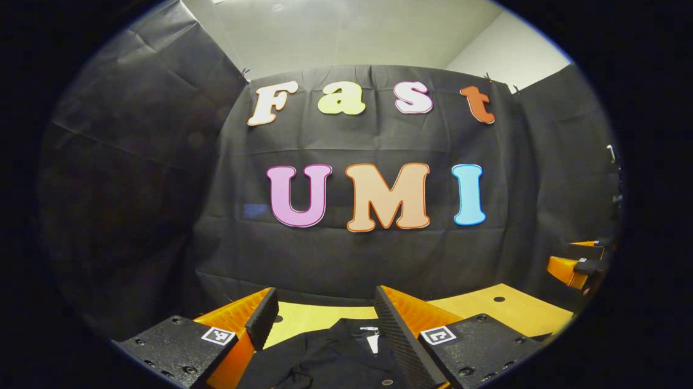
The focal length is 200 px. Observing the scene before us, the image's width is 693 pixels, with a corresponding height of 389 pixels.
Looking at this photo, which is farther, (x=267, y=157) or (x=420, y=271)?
(x=267, y=157)

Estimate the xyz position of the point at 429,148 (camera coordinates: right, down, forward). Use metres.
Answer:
(0.346, -0.213, 0.737)

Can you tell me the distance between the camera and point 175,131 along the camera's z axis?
49.1cm

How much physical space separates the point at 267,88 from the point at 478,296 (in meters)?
1.546

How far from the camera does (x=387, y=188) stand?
0.736 metres

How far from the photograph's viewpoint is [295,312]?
514 millimetres

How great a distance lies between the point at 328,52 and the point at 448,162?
6.122ft

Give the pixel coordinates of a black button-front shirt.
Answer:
[335, 366]

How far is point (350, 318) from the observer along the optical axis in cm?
50.2

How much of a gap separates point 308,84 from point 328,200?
2.336ft

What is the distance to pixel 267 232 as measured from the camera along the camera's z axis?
0.763 meters

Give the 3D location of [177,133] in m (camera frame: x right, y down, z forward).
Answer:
(-0.646, -0.277, 0.504)

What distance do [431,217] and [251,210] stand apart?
2.486 ft

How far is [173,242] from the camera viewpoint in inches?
21.91

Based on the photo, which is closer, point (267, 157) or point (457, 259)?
point (457, 259)

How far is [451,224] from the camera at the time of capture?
2.313ft

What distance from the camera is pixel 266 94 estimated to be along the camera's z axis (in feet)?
2.949
